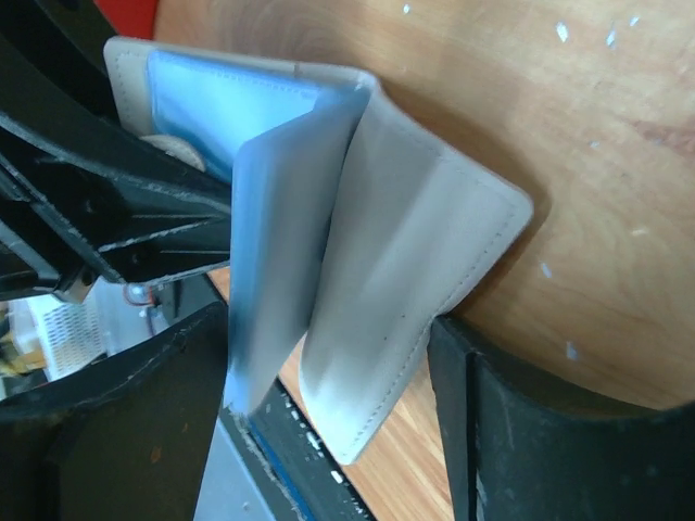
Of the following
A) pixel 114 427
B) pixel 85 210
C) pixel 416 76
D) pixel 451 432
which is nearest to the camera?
pixel 114 427

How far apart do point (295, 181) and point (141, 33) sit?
242mm

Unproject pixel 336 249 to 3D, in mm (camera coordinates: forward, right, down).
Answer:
(150, -4, -4)

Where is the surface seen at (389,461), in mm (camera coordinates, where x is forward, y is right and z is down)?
(197, 18, 85)

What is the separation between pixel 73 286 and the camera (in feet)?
0.578

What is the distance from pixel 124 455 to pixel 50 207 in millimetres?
106

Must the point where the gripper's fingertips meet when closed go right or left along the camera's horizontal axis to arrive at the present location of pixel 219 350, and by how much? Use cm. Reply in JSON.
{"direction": "left", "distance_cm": 3.1}

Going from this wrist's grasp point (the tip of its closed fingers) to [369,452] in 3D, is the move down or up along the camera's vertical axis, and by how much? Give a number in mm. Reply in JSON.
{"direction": "down", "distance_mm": 69}

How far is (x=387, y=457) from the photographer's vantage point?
7.77 inches

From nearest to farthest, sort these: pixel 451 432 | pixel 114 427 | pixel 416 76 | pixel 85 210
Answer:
1. pixel 114 427
2. pixel 451 432
3. pixel 416 76
4. pixel 85 210

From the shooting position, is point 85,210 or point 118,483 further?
point 85,210

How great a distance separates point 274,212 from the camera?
0.115 meters

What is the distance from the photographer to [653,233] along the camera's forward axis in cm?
9.5

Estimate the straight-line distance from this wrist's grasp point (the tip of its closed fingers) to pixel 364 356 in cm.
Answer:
1.8

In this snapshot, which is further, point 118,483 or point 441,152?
point 441,152

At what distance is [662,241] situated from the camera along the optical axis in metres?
0.094

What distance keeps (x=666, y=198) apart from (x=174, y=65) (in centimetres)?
13.5

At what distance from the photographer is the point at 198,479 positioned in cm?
11.7

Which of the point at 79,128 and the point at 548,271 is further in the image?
the point at 79,128

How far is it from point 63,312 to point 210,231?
2.420 ft

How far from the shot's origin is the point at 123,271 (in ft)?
0.592

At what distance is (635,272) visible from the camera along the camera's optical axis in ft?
0.326

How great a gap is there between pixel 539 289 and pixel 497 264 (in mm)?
13

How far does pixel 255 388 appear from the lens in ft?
0.462

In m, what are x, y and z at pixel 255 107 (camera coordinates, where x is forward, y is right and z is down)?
(0.142, -0.028, -0.047)

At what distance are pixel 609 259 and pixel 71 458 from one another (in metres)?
0.108

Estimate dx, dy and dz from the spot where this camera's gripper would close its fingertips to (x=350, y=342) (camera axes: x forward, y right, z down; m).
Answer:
(0.005, 0.007, 0.010)
